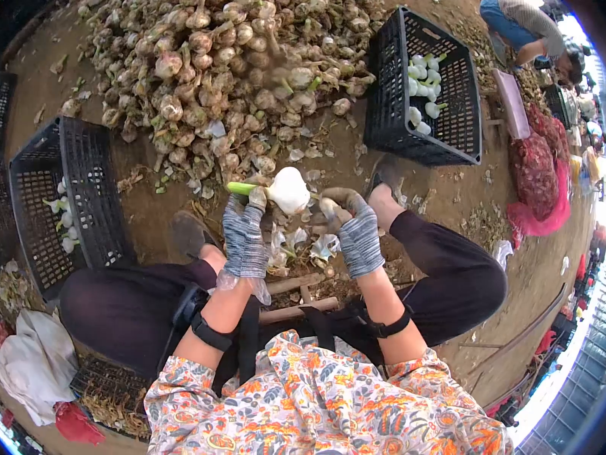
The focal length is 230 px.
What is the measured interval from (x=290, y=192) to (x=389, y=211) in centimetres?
36.1

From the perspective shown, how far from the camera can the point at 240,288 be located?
11.28 inches

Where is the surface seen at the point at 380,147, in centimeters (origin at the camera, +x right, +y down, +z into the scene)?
(22.9, -23.5, 63.2)

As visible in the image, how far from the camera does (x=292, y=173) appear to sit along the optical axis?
29.8cm

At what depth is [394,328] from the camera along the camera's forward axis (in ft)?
1.041

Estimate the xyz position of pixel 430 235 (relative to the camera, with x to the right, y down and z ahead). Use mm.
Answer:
(299, 18, 483)

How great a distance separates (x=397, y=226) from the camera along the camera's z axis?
550mm

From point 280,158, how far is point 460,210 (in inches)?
28.74

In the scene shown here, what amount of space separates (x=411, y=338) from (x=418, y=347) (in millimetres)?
22

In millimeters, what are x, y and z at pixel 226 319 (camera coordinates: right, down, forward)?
(-102, 124, 283)

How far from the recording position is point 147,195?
1.825 feet

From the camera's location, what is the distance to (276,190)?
29.7cm

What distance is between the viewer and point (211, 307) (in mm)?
278

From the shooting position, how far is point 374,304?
31.6 centimetres

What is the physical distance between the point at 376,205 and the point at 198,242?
1.579 ft

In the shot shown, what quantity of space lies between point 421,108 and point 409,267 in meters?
0.560

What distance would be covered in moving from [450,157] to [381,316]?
0.513 m

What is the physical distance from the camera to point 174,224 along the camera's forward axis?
573 mm

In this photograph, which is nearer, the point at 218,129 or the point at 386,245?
the point at 218,129
